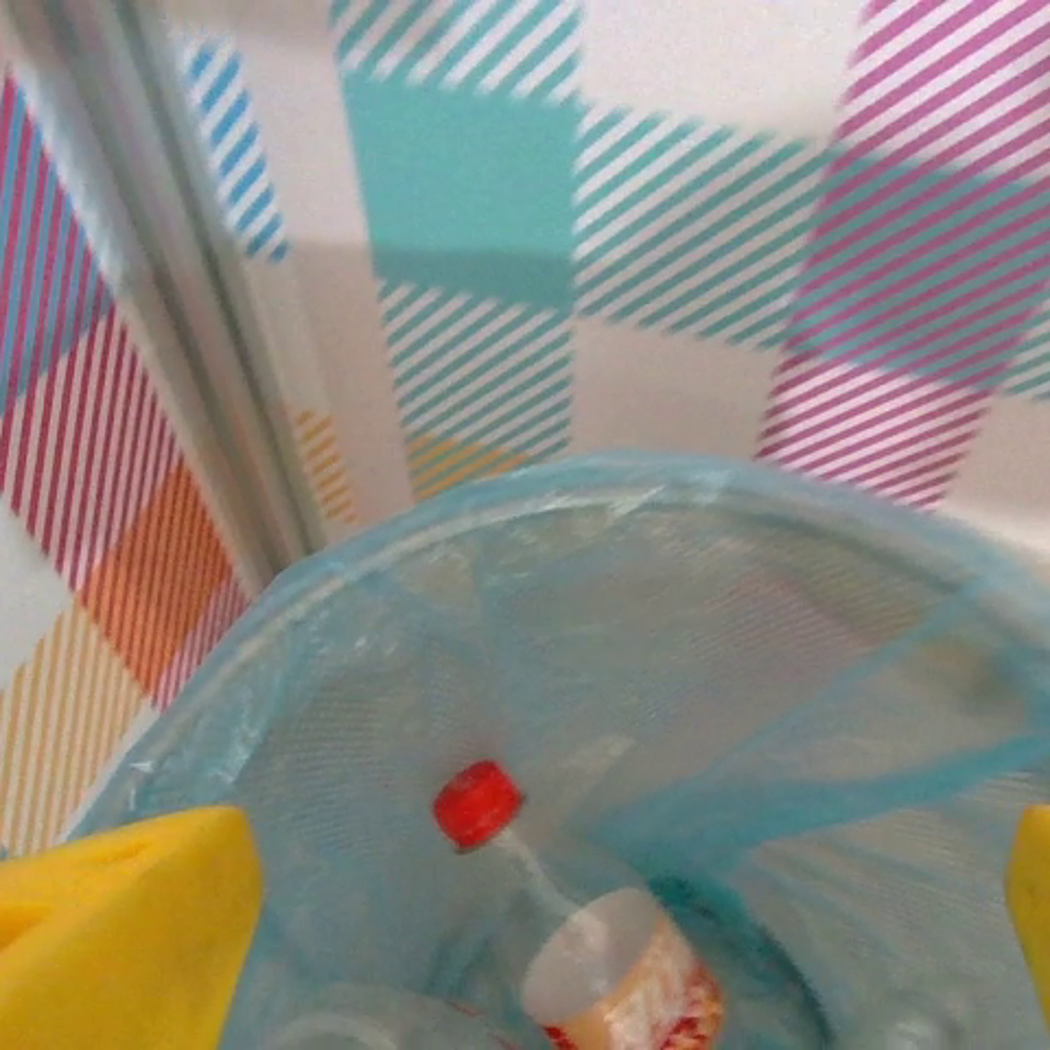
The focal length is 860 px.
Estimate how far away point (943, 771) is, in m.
0.253
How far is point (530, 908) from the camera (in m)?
0.313
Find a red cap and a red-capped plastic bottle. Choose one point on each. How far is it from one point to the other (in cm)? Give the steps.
Red cap: at (480, 799), depth ≈ 30.5 cm
Red-capped plastic bottle: at (607, 974), depth ≈ 30.3 cm
Offset in the image plane ≈ 7.7 cm
Depth offset = 30.5 - 30.3 = 0.2 cm
Distance = √(offset in the image plane² + depth offset²) = √(7.7² + 0.2²) = 7.7 cm
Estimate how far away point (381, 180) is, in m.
0.330
